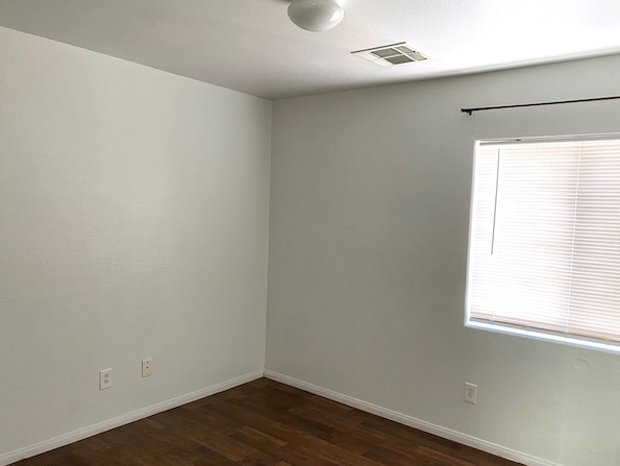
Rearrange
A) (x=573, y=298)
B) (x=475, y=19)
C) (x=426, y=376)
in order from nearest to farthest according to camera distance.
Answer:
(x=475, y=19), (x=573, y=298), (x=426, y=376)

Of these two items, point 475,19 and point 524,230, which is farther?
point 524,230

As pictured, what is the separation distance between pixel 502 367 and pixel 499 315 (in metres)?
0.32

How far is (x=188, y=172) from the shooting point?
3.52 m

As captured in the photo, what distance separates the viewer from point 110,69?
3012 millimetres

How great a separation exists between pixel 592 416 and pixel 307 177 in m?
2.50

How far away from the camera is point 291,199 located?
13.2 feet

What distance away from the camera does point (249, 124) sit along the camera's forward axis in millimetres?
3968

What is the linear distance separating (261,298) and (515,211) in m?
2.20

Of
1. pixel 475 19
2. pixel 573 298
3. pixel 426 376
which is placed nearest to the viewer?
pixel 475 19

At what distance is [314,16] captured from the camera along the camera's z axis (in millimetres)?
2038

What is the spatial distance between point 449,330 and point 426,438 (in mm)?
733

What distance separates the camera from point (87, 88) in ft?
9.56

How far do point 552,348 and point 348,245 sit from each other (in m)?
1.55

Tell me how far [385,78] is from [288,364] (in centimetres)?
240

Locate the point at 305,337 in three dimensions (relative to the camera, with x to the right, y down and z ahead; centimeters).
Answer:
(-3, 85, 395)

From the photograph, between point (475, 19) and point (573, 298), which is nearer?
point (475, 19)

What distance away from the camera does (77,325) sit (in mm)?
2950

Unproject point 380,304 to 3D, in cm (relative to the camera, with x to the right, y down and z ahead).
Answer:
(52, 52, 351)

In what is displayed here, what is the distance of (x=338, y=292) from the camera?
12.3 ft

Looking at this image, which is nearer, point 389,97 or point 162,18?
point 162,18

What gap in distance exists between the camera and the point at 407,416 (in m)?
3.38

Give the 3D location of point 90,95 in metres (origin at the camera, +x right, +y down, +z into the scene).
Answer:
(-1.32, -0.82, 2.93)
